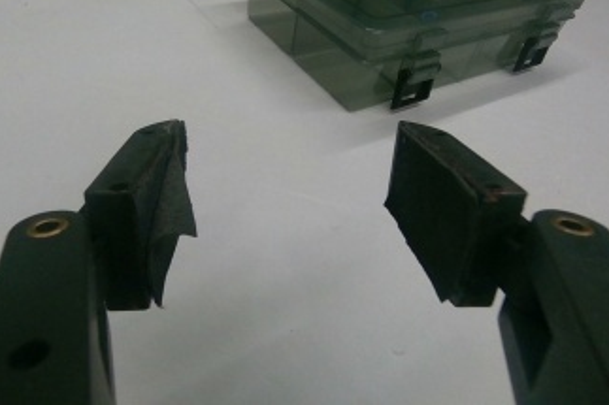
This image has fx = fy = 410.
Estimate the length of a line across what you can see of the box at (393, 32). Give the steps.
Actual size ≈ 19.6 cm
Edge pixels: (264, 32), (557, 32)
Size in pixels = 557 - 264 = 293 px
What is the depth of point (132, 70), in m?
0.240
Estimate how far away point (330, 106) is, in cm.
23.8
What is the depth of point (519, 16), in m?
0.250
